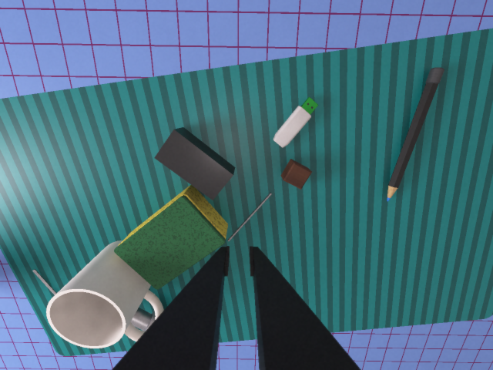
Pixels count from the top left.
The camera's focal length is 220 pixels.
Across and up/down, how far is the mug at <94, 311> from where the TCP is pointing? Use centimeters. Reply in plain English.
Answer: In the wrist camera view, aligning the jaws with the mug at <94, 311> takes a move of 16.4 centimeters left and 13.4 centimeters down.
How far away is the driver bit at <44, 281> from the hand's fingertips? Use centimeters. Reply in plain English.
Answer: The distance from the fingertips to the driver bit at <44, 281> is 31.6 centimeters.
How far across, left or right, is the sponge at <173, 238> from the jaws? Use centimeters. Reply in plain English.
Answer: The sideways correction needed to align the end effector with the sponge at <173, 238> is 6.8 centimeters left.
How far is the block at <195, 163> from the end of the gripper fingers? Use centimeters. Reply in plain English.
Answer: The block at <195, 163> is located 10.8 centimeters from the end effector's fingertips.
